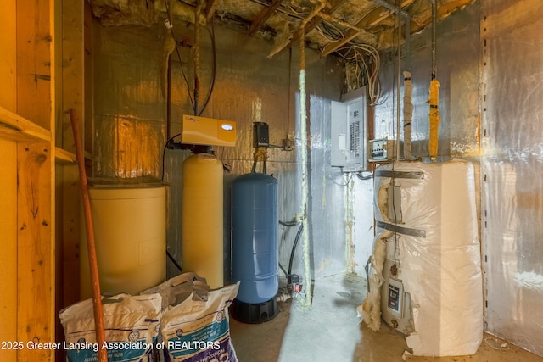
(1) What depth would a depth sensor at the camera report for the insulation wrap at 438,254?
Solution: ~1.90 m
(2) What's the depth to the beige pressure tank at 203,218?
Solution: ~2.08 m
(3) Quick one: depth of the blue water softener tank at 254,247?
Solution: ~2.29 m
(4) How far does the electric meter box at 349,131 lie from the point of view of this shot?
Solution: ~3.17 m
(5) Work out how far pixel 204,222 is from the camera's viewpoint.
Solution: ~2.09 m
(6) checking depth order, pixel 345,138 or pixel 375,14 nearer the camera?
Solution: pixel 375,14
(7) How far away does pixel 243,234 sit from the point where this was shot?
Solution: ~2.32 m
